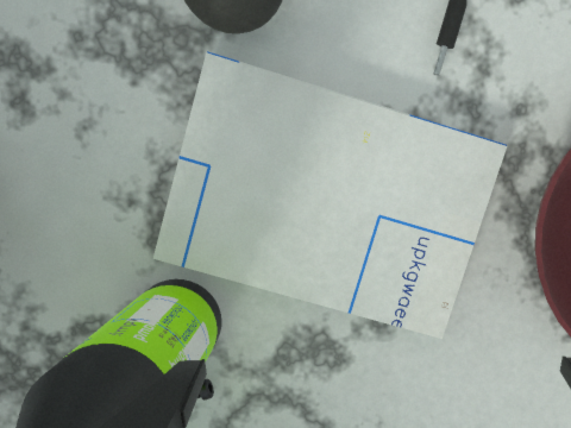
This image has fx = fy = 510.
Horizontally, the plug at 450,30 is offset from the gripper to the right.
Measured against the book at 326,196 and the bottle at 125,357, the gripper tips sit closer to the bottle.
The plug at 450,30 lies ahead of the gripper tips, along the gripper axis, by 8.3 inches.
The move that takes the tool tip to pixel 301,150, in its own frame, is 1.4 inches to the left, 0.3 inches up and 7.4 inches forward.
